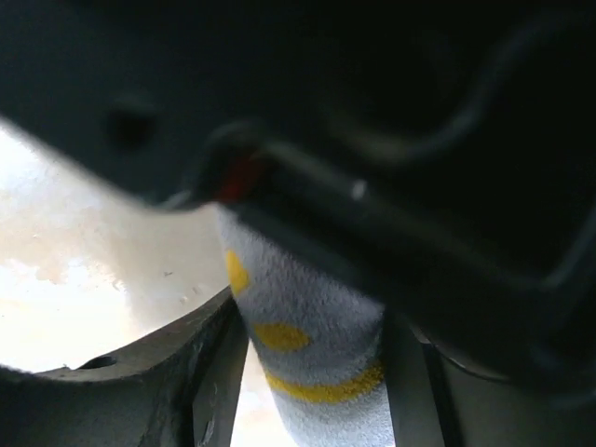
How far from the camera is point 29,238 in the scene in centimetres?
12.2

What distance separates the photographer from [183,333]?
9.2cm

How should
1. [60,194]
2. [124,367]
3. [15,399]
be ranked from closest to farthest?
[15,399], [124,367], [60,194]

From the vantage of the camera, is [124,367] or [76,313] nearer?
[124,367]

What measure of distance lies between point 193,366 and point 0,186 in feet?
0.26

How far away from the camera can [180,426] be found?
0.245 feet

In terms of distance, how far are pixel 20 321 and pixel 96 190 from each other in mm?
49

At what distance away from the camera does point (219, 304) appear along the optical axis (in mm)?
117

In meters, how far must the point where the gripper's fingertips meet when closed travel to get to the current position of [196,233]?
0.04

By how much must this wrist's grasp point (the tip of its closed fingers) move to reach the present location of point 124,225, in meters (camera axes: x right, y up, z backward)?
(-0.060, 0.021, 0.020)

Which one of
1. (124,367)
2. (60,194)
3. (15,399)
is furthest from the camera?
(60,194)

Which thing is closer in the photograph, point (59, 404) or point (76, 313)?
point (59, 404)

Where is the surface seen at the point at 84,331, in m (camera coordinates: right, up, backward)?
(-0.071, -0.036, -0.138)

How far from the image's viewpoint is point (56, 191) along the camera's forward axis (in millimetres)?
119

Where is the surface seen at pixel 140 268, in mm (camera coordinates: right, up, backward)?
(-52, -15, -136)

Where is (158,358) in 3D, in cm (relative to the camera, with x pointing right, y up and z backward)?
(-2.5, -2.5, -7.5)

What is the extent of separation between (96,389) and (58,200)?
0.293 ft

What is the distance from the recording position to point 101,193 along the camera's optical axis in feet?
0.40

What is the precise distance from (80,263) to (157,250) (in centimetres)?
2.3

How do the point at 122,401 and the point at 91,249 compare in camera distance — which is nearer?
the point at 122,401

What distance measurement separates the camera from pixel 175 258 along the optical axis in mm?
138

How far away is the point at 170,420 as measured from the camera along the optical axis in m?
0.07

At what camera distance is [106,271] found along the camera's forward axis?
5.21 inches

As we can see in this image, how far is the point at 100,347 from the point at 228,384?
0.186ft
